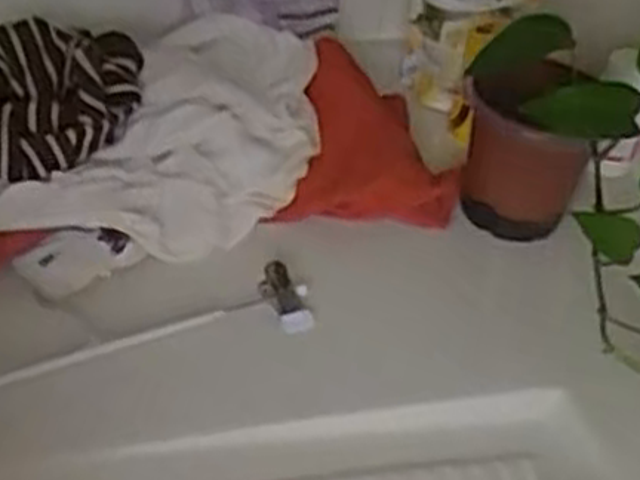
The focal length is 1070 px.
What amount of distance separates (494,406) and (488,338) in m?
0.087

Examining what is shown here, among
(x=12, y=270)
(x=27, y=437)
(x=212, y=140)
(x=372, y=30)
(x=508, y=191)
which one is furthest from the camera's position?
(x=372, y=30)

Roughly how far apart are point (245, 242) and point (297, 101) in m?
0.176

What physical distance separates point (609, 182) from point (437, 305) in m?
0.243

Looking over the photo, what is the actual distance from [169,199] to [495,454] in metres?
0.307

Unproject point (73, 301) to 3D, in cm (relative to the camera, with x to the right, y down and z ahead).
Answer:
(-17.4, 4.4, 75.7)

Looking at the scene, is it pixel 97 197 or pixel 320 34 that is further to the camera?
pixel 320 34

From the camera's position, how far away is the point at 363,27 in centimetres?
116.2

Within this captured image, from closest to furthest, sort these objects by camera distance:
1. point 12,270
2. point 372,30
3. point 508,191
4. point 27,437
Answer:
point 27,437 < point 12,270 < point 508,191 < point 372,30

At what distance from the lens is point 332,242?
86.5 cm

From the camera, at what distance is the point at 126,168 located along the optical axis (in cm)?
80.4

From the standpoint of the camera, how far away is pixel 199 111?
0.829m

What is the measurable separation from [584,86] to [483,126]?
0.116 m

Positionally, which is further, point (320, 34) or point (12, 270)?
point (320, 34)

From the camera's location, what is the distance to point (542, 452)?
2.316 ft

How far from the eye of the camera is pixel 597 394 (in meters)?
0.727

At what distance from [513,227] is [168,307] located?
0.325 meters

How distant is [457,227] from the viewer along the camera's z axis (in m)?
0.896

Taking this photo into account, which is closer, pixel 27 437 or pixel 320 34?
pixel 27 437

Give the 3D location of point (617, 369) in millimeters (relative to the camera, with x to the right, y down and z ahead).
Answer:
(205, 90, 730)

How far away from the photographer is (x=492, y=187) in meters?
0.920

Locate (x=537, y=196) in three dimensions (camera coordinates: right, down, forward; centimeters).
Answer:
(18.4, -3.7, 90.3)

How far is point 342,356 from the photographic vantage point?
0.769m
